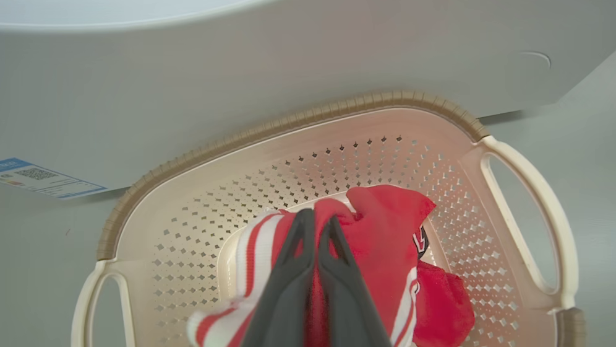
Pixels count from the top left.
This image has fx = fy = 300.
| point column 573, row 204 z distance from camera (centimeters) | 36 |
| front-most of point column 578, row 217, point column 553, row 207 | point column 553, row 207 |
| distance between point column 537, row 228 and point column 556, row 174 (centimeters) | 8 |
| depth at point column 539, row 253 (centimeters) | 33 |
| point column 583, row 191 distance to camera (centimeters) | 36 |
